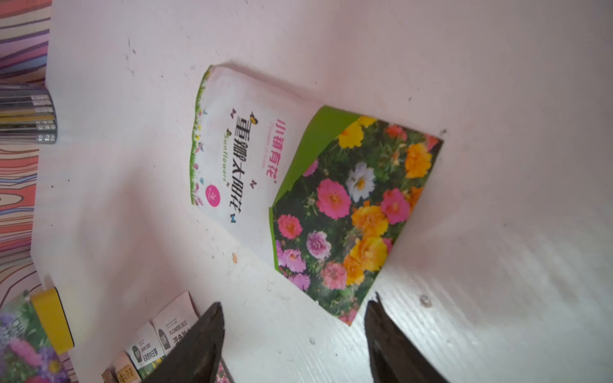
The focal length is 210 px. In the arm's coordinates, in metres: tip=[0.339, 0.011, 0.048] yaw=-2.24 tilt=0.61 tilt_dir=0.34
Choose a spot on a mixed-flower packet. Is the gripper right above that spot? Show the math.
Mixed-flower packet: pixel (315, 198)
Going straight down, the gripper lands at: (330, 273)
Error right in the image ≈ -0.010 m
Error up in the image ≈ 0.042 m
Image right, in the arm's axes = (cos(yaw), sin(yaw)) = (cos(-2.24), sin(-2.24)) = (-0.620, -0.784)
Image up, in the arm's axes = (-sin(yaw), cos(yaw)) = (0.784, -0.620)
Move = error right × image right + error up × image up = -0.010 × (-0.620, -0.784) + 0.042 × (0.784, -0.620) = (0.039, -0.018) m
New position = tip + move = (0.339, 0.011) + (0.039, -0.018) = (0.378, -0.007) m
Length of the move = √(0.039² + (-0.018)²) = 0.043 m
Lined up (within 0.02 m)? 0.043 ≥ 0.02, so no
